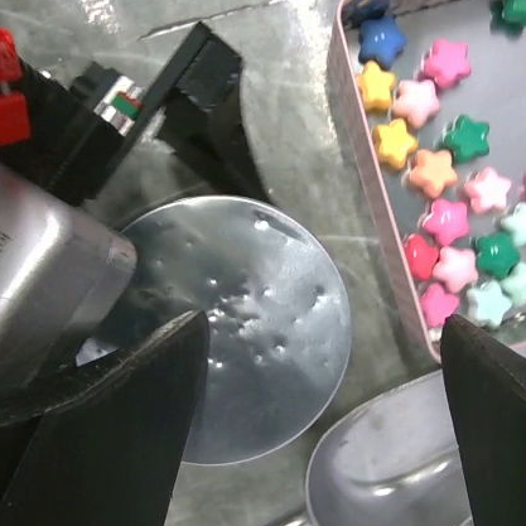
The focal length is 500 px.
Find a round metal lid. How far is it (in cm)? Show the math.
Location: (222, 255)
Opposite edges: (127, 226), (315, 416)
Apparent size = √((315 - 127)² + (416 - 226)²) = 267 px
True size ≈ 8.4 cm
Distance from the camera = focal length × true size / apparent size = 500 × 8.4 / 267 = 15.7 cm
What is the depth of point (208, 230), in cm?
15.3
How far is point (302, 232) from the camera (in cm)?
15.8
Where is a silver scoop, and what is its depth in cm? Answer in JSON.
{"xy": [385, 482], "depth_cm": 27.3}
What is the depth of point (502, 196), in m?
0.247
